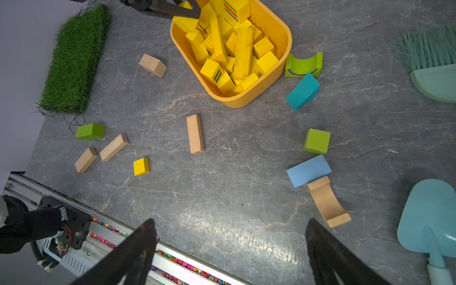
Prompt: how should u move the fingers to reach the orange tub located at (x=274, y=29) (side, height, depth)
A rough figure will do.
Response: Looks like 3 inches to the right, 5 inches up and 11 inches forward.

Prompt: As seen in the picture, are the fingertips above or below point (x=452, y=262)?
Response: In the picture, the fingertips are above point (x=452, y=262).

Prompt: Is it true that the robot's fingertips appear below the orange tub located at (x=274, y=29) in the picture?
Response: Yes.

